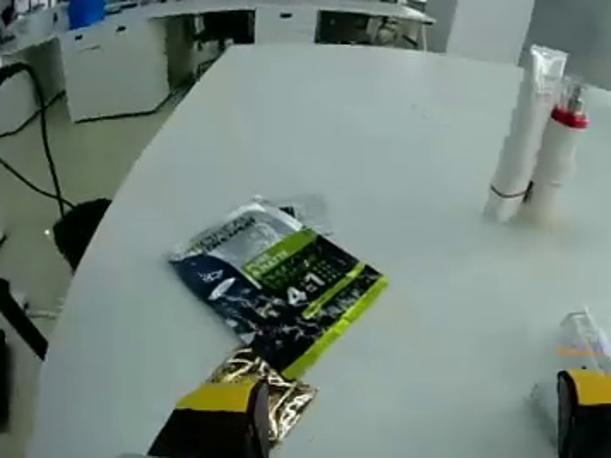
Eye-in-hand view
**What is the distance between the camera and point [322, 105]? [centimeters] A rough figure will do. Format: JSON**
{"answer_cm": 57}

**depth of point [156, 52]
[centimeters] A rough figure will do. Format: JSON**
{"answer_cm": 223}

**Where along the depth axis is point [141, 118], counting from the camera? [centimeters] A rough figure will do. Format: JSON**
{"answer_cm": 238}

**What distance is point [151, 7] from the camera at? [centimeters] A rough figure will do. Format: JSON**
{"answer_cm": 250}

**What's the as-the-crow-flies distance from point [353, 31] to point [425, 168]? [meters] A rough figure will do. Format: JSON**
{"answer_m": 3.02}

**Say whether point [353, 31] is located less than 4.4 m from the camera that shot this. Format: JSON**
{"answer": true}

